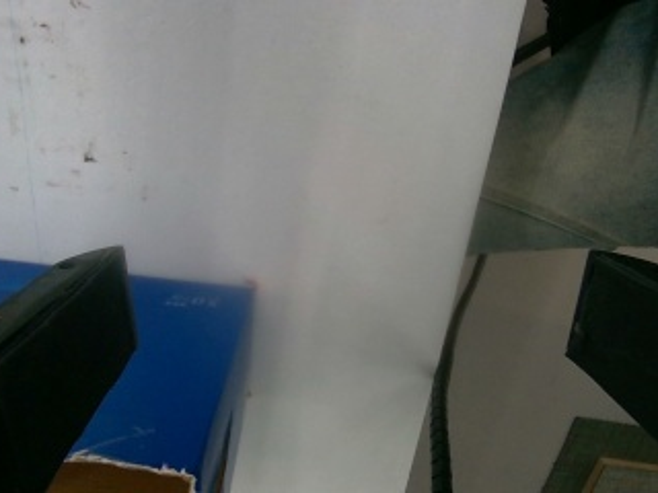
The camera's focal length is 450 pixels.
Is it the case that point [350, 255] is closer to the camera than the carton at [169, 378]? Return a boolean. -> False
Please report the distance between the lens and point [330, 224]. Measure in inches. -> 11.8 in
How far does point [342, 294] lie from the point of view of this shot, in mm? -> 317 mm
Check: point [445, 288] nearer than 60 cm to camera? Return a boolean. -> True
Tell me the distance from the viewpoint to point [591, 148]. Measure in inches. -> 15.4 in
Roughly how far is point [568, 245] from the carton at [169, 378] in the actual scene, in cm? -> 39.4 cm
